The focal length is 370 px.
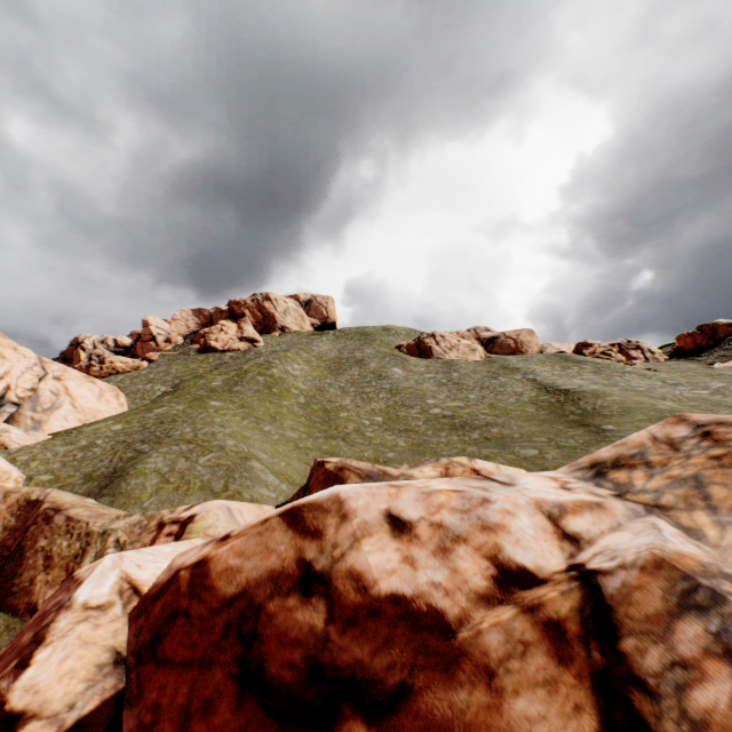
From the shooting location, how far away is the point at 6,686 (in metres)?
5.50

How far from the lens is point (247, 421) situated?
27641 mm

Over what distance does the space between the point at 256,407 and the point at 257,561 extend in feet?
94.3

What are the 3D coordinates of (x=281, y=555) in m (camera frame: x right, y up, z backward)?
(-0.98, -2.21, -4.28)

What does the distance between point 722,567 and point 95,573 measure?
10173 millimetres

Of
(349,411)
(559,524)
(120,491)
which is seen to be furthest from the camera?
(349,411)

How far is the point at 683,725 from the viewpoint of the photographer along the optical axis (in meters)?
2.92

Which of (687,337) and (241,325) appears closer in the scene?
(687,337)

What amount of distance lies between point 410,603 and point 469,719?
101 cm

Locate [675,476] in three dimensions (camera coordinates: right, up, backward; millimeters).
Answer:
(4715, -1682, -5578)

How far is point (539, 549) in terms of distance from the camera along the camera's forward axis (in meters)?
4.54

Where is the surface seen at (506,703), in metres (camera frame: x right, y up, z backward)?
(1.25, -3.02, -3.27)

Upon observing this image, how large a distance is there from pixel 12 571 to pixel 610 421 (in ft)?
106

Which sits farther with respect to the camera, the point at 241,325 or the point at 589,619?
the point at 241,325

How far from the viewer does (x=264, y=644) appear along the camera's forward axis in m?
3.81

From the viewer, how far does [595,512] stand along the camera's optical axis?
5016 mm

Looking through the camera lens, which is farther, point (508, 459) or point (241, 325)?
point (241, 325)

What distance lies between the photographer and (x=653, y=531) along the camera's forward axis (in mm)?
4297

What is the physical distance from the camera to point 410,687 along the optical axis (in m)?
3.46

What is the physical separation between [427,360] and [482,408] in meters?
27.9

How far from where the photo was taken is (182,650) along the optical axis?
389cm

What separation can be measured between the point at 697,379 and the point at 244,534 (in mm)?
52851

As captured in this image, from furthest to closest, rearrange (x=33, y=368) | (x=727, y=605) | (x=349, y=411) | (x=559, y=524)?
1. (x=349, y=411)
2. (x=33, y=368)
3. (x=559, y=524)
4. (x=727, y=605)
